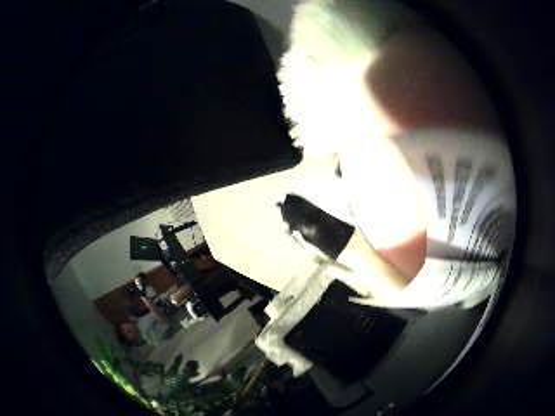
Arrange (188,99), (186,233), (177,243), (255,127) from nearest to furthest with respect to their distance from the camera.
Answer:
(188,99)
(255,127)
(177,243)
(186,233)

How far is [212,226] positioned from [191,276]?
60.6 centimetres

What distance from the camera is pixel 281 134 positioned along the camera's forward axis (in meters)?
0.081

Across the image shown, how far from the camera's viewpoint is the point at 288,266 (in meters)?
0.154

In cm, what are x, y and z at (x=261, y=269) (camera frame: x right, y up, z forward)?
(-2.3, -10.3, 19.6)

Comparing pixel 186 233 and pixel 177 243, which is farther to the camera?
pixel 186 233

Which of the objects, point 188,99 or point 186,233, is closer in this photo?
point 188,99

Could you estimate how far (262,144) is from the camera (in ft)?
0.219

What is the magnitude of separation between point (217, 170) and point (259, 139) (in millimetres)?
31

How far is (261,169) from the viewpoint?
6.5 cm

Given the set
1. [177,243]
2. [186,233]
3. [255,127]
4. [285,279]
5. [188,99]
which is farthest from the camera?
[186,233]

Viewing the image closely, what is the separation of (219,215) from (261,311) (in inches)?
56.37

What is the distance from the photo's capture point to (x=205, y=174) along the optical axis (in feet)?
0.143

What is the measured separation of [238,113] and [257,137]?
16mm

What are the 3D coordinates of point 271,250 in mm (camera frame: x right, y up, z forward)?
(-5, -59, 164)

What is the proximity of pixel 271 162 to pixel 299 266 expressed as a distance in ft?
0.404

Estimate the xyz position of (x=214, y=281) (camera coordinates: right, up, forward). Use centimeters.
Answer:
(-33.5, -42.2, 61.5)

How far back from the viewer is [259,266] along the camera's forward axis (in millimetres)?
196

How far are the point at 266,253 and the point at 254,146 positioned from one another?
0.148 m

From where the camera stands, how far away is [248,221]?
17.3cm

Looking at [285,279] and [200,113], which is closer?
[200,113]

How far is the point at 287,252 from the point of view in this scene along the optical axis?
148 millimetres

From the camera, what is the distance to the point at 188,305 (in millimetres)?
508
